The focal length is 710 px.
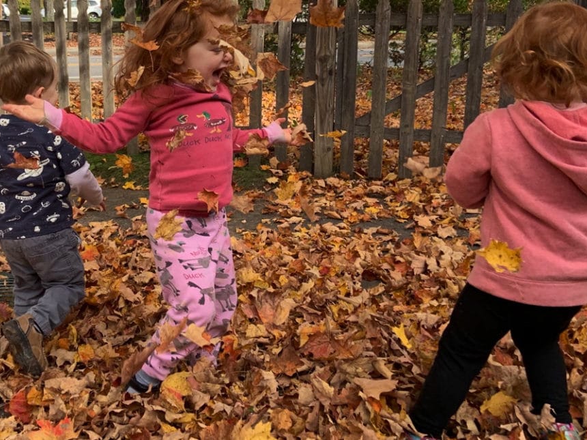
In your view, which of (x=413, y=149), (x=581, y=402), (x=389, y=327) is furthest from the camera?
(x=413, y=149)

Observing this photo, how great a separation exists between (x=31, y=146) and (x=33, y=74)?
0.29 meters

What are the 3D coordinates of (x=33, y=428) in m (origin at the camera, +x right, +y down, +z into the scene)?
(-0.96, 0.77, 2.63)

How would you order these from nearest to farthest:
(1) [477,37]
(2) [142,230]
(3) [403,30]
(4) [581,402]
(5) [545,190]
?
1. (5) [545,190]
2. (4) [581,402]
3. (2) [142,230]
4. (1) [477,37]
5. (3) [403,30]

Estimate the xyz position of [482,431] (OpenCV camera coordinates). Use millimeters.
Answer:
(676, 758, 2543)

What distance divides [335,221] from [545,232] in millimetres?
3152

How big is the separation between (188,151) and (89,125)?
0.36m

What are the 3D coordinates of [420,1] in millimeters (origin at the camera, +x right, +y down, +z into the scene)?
(1043, -1796, 5817)

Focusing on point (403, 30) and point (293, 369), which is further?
point (403, 30)

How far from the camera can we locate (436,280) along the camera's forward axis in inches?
150

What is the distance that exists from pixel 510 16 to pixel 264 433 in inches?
173

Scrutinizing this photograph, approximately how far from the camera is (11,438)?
2.52 metres

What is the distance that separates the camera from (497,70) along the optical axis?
2.07 meters

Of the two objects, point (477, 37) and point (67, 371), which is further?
point (477, 37)

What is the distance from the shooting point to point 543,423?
238cm

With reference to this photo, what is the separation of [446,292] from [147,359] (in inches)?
63.4

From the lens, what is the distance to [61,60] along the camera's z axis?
6.61 meters

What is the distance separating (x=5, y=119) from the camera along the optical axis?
2.92m

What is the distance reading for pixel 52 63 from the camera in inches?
116

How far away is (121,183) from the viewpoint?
242 inches

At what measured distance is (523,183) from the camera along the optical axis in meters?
2.02

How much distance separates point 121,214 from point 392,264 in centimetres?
225

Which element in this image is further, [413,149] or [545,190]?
[413,149]
